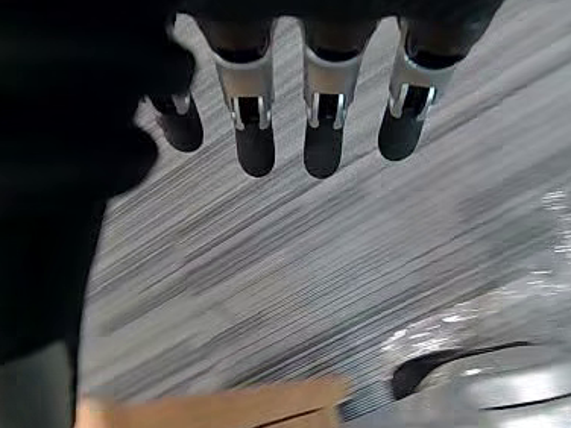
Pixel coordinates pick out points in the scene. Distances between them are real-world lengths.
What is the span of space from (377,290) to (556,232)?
253mm

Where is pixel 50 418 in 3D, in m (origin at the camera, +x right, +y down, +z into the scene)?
(-0.037, 0.032, 0.068)

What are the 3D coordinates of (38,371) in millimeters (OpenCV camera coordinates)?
(-36, 23, 65)

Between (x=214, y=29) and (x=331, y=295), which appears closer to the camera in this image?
(x=214, y=29)

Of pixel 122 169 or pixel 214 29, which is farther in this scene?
pixel 214 29

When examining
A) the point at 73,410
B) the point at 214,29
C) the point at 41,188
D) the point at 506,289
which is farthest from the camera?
the point at 506,289

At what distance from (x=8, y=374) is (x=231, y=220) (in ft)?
2.45

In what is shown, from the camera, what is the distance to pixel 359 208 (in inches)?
28.62

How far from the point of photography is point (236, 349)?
0.74 meters

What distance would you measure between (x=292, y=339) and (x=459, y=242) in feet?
0.96

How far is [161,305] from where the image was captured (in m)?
0.82

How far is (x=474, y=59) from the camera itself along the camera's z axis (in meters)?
0.73

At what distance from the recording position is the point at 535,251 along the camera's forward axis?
61.7cm

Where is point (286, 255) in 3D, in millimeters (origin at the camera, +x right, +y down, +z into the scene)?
(1, 69, 750)

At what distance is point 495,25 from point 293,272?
0.48 m

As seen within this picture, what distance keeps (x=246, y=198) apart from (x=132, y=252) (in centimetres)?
25.2

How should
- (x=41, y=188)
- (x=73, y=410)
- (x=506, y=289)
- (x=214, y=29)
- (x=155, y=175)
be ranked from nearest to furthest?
(x=41, y=188) < (x=73, y=410) < (x=214, y=29) < (x=506, y=289) < (x=155, y=175)

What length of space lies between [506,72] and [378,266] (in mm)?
342

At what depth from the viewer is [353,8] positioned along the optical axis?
0.265 feet

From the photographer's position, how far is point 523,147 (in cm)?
66.6

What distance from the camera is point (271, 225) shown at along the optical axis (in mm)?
774

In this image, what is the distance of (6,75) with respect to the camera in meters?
0.05
